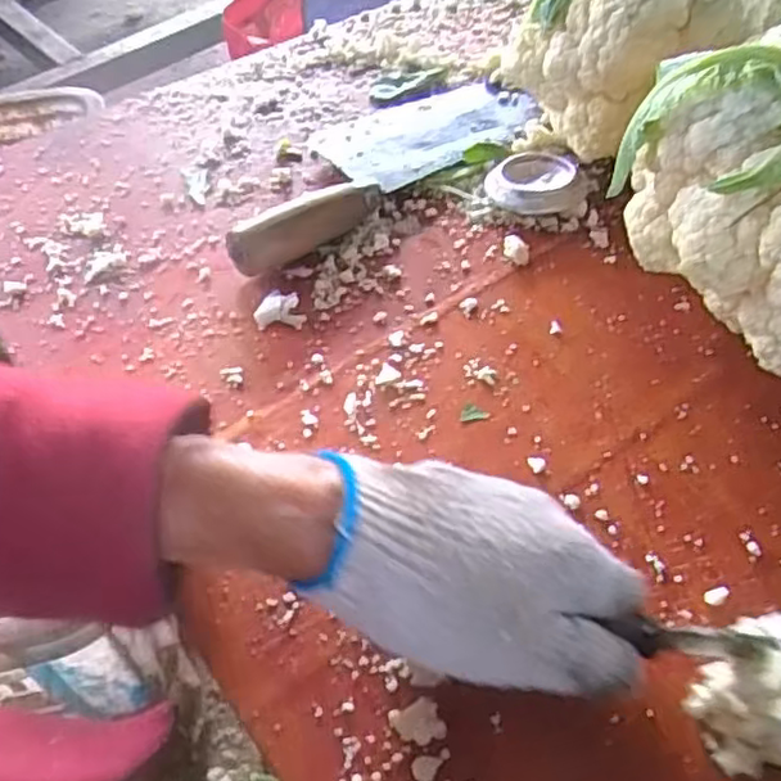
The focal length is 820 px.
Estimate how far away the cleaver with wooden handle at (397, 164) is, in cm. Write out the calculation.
Opposite edges: (233, 264), (525, 95)
True size ≈ 21.8 cm
Size in the image = sqrt((525 - 233)^2 + (264 - 95)^2) = 337 px
Distance from the camera = focal length * true size / size in the image = 820 * 21.8 / 337 = 53.0 cm
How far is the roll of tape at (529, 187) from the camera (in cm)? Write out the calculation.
Opposite edges: (483, 188), (586, 180)
True size ≈ 6.5 cm
Size in the image = sqrt((586 - 483)^2 + (188 - 180)^2) = 103 px
Distance from the camera = focal length * true size / size in the image = 820 * 6.5 / 103 = 51.7 cm
